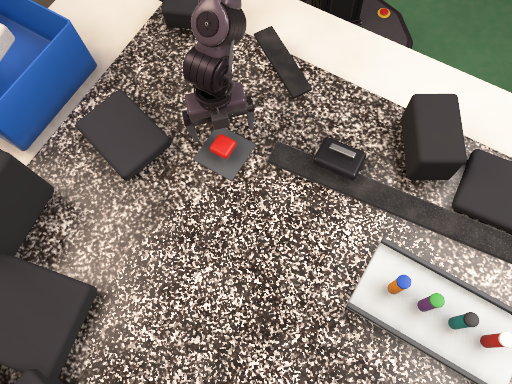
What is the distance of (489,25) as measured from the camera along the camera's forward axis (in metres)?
2.006

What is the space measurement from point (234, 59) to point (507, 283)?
740mm

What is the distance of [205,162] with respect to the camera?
3.156ft

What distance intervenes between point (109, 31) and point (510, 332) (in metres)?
1.122

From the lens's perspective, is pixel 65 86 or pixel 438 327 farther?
pixel 65 86

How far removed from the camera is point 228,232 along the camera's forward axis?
91.2 centimetres

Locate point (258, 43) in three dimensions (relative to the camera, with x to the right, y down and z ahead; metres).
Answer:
(0.006, -0.351, 1.069)

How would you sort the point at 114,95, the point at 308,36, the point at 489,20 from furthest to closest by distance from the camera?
the point at 489,20
the point at 308,36
the point at 114,95

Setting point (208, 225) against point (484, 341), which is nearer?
point (484, 341)

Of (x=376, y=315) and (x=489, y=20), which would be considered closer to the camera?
(x=376, y=315)

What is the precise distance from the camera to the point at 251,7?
1.168 meters

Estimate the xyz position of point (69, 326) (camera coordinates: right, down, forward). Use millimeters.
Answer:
(-336, 243, 817)

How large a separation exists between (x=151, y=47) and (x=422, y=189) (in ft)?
2.292

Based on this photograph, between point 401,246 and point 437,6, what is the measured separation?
1603 mm

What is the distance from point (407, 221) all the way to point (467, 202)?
0.385 feet

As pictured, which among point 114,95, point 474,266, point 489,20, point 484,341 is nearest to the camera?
point 484,341

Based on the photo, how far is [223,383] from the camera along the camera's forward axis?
0.814 m

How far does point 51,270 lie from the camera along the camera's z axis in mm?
860

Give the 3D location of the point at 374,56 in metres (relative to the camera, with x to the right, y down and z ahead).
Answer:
(0.287, -0.328, 1.096)

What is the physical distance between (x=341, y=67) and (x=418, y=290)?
55.2 cm

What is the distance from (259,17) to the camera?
3.792 feet

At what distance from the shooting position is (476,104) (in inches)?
40.82

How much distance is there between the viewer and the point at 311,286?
2.841 feet
